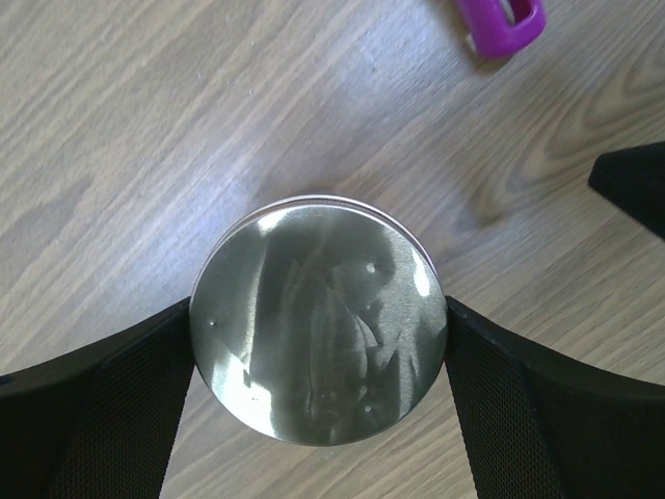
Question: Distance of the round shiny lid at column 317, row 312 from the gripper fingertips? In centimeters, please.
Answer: 2.9 centimeters

